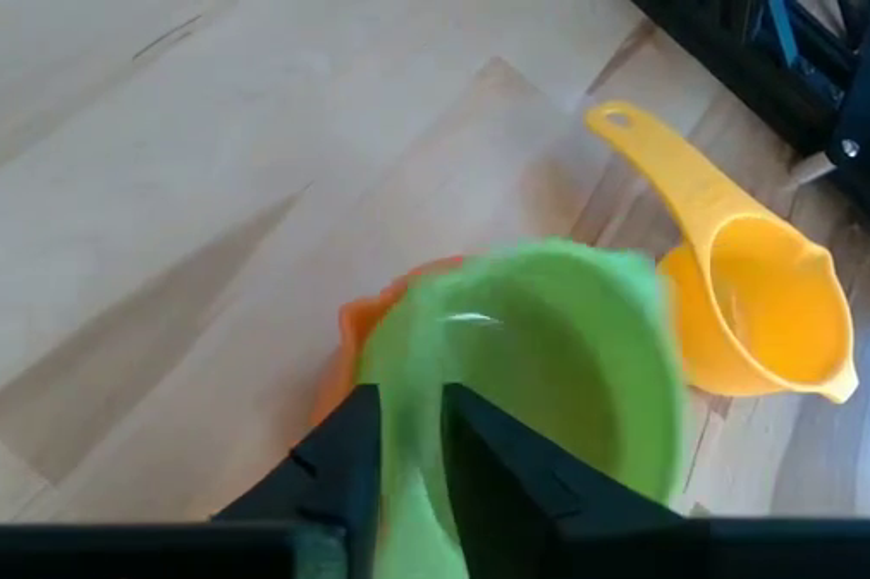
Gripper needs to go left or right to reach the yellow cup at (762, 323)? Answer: Right
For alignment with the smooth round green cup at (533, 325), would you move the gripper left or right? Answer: Right
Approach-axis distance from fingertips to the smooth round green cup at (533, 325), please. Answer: 3.5 cm
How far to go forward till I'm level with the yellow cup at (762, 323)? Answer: 12.4 cm
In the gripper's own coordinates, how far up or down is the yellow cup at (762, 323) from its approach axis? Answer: Down: 3.2 cm
